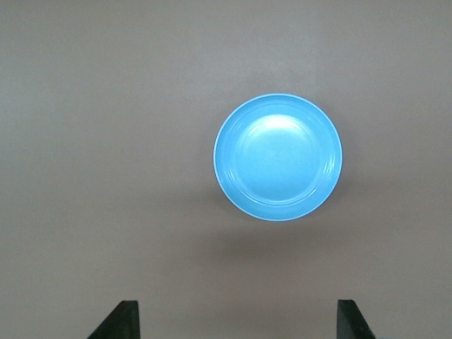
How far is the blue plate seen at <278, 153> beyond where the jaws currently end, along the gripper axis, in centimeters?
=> 37.8 cm
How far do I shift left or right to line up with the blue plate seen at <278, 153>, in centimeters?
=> Right: 3.8 cm
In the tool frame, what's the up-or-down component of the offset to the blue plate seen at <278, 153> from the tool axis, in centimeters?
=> Up: 7.3 cm
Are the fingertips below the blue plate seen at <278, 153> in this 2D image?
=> Yes
